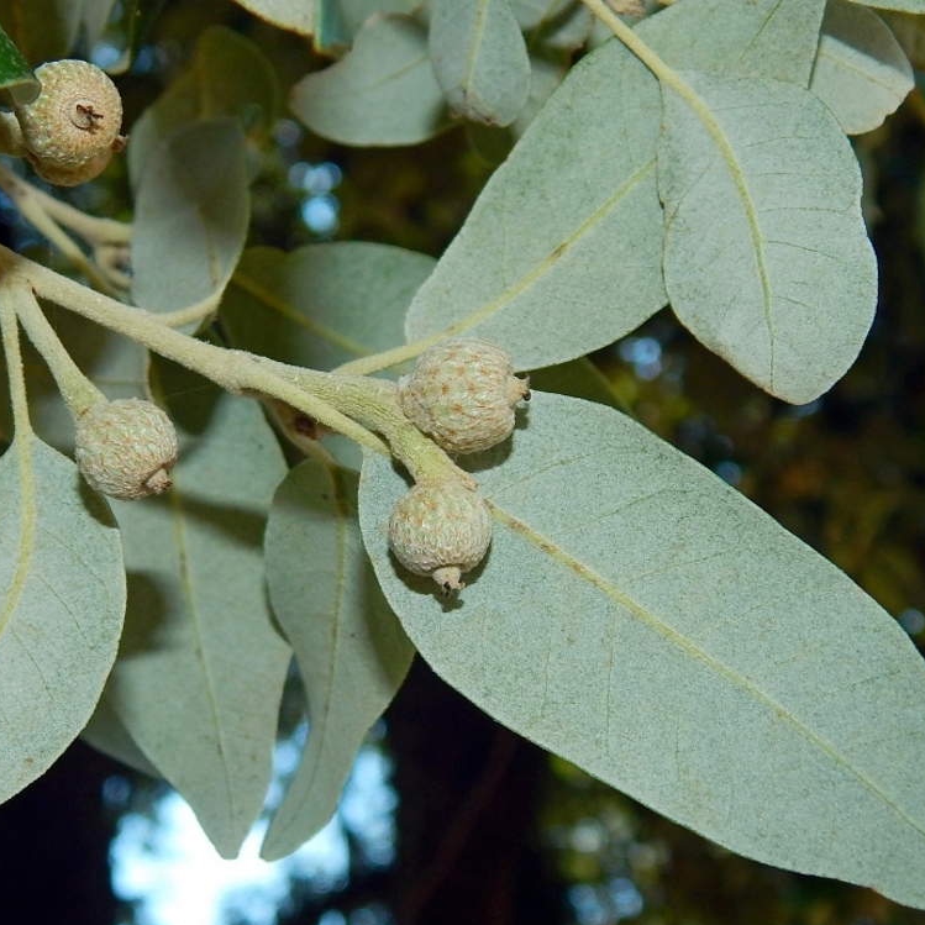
By my estimate, the scaly acorn cup at (72, 122) is 17.1 centimeters from the camera.
Looking at pixel (613, 220) and pixel (142, 590), the camera sits closer to pixel (613, 220).
The distance between the lens and pixel (753, 693) is 17.1 centimeters.
